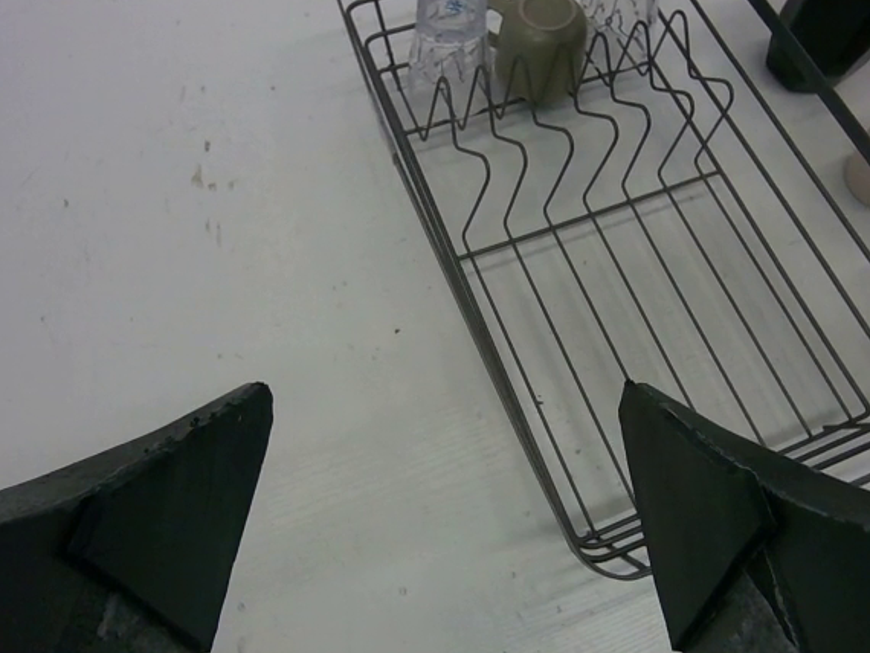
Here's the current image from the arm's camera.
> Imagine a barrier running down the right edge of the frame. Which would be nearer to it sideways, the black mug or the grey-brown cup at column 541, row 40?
The black mug.
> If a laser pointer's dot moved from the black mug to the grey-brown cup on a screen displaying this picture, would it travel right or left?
Left.
